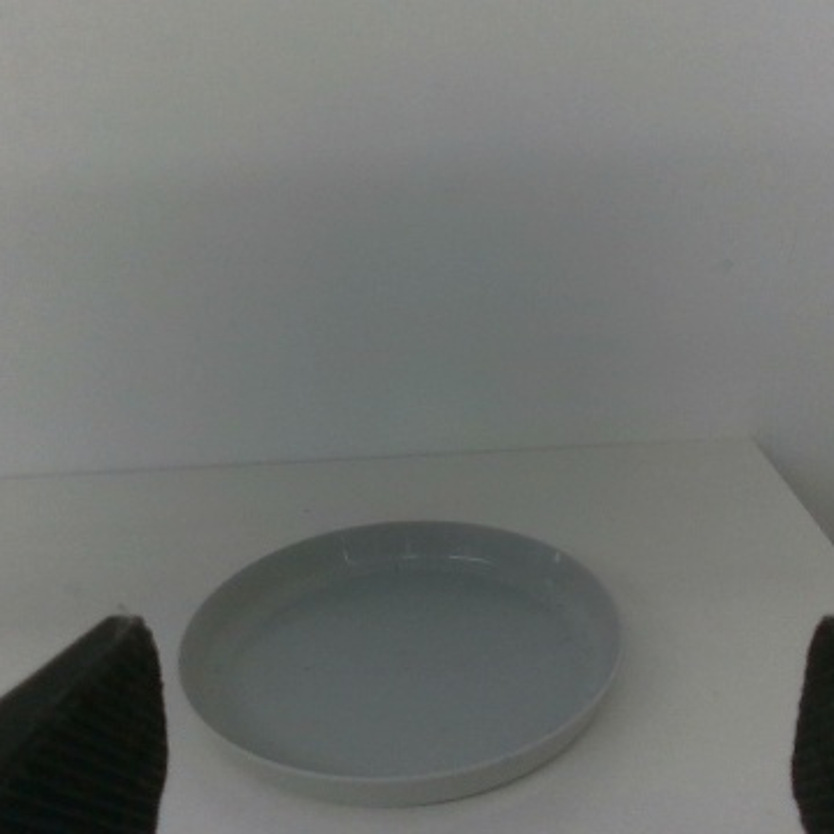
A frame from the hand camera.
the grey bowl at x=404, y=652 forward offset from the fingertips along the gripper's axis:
29.6 centimetres.
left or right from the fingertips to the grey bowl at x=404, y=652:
Left.
